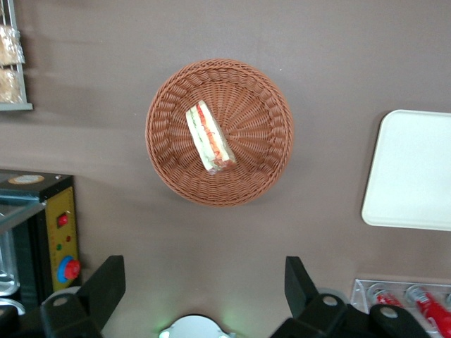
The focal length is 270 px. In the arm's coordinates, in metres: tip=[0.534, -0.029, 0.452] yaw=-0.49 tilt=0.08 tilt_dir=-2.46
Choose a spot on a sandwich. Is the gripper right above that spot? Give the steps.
Sandwich: pixel (209, 137)
Where the gripper would land: (224, 158)
Error right in the picture ≈ -0.028 m
Error up in the picture ≈ 0.034 m
Picture right, in the arm's axes = (cos(yaw), sin(yaw)) = (cos(-0.49), sin(-0.49)) = (0.882, -0.471)
Picture up, in the arm's axes = (-sin(yaw), cos(yaw)) = (0.471, 0.882)
Move = error right · picture right + error up · picture up = -0.028 · (0.882, -0.471) + 0.034 · (0.471, 0.882) = (-0.009, 0.043) m
Target = tip + move = (0.534, -0.029) + (-0.009, 0.043) = (0.525, 0.014) m
Length of the move = √((-0.009)² + 0.043²) = 0.044 m
Lined up (within 0.02 m)? 0.044 ≥ 0.02, so no
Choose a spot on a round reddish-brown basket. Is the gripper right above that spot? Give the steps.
Round reddish-brown basket: pixel (257, 120)
Where the gripper would land: (224, 158)
Error right in the picture ≈ 0.066 m
Error up in the picture ≈ 0.060 m
Picture right, in the arm's axes = (cos(yaw), sin(yaw)) = (cos(-0.49), sin(-0.49)) = (0.882, -0.471)
Picture up, in the arm's axes = (-sin(yaw), cos(yaw)) = (0.471, 0.882)
Move = error right · picture right + error up · picture up = 0.066 · (0.882, -0.471) + 0.060 · (0.471, 0.882) = (0.086, 0.022) m
Target = tip + move = (0.534, -0.029) + (0.086, 0.022) = (0.620, -0.007) m
Length of the move = √(0.086² + 0.022²) = 0.089 m
Lined up (within 0.02 m)? 0.089 ≥ 0.02, so no
